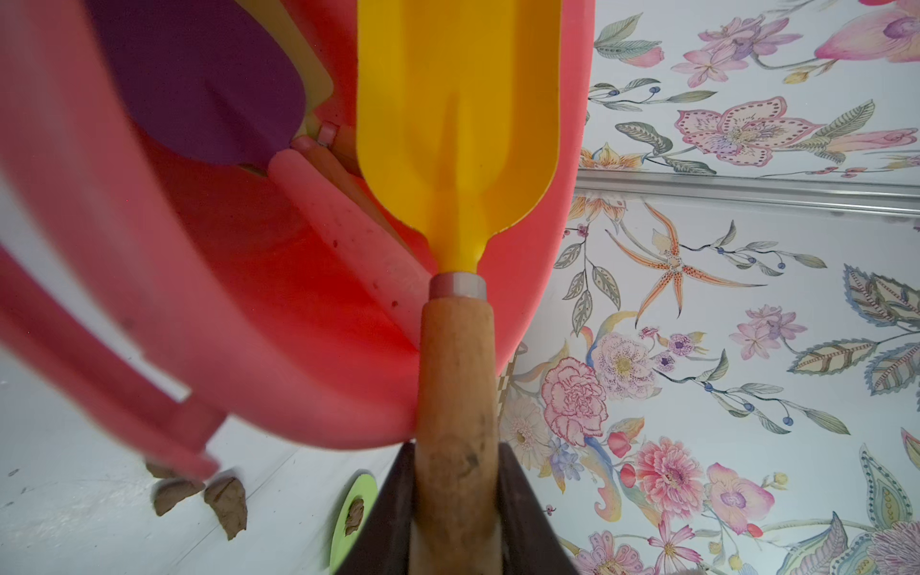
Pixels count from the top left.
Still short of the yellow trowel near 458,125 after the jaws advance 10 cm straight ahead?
no
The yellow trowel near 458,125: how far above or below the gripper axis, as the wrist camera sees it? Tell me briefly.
Shift 8.3 cm up to line up.
